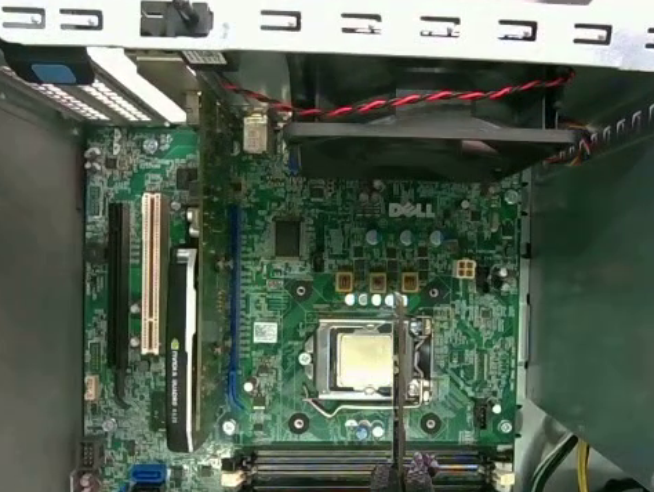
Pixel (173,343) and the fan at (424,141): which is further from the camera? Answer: Pixel (173,343).
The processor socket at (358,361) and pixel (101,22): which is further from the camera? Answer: The processor socket at (358,361).
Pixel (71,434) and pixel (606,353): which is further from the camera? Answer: Pixel (71,434).
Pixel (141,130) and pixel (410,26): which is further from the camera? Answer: Pixel (141,130).
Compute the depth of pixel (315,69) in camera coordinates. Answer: 0.168 m.
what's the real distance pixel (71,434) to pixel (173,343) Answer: 0.110 m.
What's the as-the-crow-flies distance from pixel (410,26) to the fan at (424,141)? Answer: 0.036 m.
